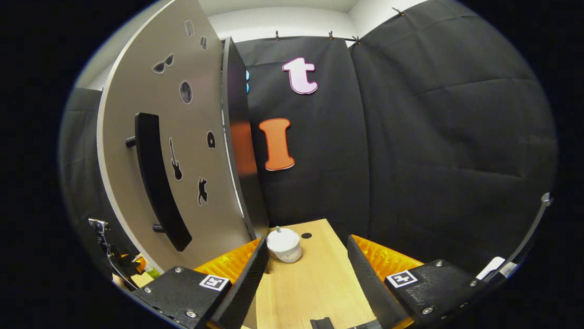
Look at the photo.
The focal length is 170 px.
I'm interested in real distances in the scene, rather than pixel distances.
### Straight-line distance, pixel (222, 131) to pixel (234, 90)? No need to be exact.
6 inches

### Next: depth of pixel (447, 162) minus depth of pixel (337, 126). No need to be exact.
-16 inches

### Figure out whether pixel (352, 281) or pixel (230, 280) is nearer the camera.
Pixel (230, 280)

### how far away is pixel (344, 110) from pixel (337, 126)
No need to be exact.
4 inches

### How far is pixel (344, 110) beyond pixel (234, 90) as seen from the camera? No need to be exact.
15 inches

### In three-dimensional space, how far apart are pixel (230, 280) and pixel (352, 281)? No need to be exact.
21 inches

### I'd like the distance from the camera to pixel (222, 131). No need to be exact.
14 inches

